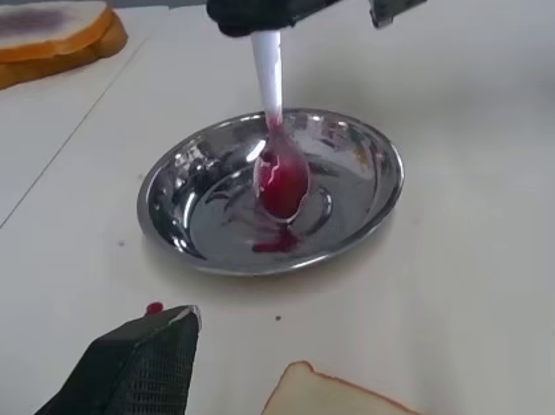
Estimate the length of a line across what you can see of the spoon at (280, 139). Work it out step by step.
Real size ≈ 9.3 cm
Endpoints: (279, 32), (282, 222)
Size in the image = √((282 − 279)² + (222 − 32)²) = 190 px
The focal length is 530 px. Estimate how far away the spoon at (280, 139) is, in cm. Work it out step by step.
Depth = focal length × real size ÷ size in the image = 530 × 9.3 ÷ 190 = 25.9 cm
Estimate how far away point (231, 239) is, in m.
0.285
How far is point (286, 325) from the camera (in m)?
0.239
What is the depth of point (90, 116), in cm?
40.3
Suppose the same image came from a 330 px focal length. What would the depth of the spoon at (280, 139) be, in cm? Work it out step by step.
Depth = focal length × real size ÷ size in the image = 330 × 9.3 ÷ 190 = 16.2 cm
